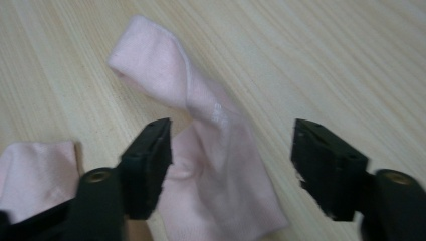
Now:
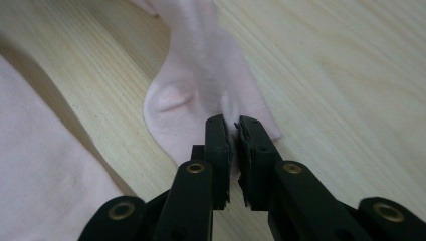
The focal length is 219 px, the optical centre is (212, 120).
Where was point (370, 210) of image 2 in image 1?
on the gripper
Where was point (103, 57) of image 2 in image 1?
[134, 127]
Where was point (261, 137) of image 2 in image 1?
on the gripper
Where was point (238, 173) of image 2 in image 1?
on the gripper
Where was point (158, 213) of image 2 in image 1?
on the gripper
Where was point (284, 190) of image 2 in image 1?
on the gripper
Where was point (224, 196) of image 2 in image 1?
on the gripper
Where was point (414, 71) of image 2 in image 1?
out of view
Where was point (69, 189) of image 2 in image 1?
out of view
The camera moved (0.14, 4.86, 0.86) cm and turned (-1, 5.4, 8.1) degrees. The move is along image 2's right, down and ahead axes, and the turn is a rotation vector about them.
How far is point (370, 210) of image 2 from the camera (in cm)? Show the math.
Match in image 1: it moves with the camera, so can't triangulate
Depth by eye ≈ 5.4 cm
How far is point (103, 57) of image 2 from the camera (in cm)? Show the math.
Match in image 1: (134, 127)
Lens distortion: small
Without the rotation = (134, 127) rotated by (1, -5.4, -8.1) degrees = (112, 136)
Parallax in y = 136 − 57 = 79 px
Pixels from centre = 136 − 120 = 16 px
Depth = (focal length × move down − pixels from centre × move ahead) / parallax = (219 × 4.86 − 16 × 0.86) / 79 = (1064.34 − 13.76) / 79 = 1050.58 / 79 = 13.3 cm
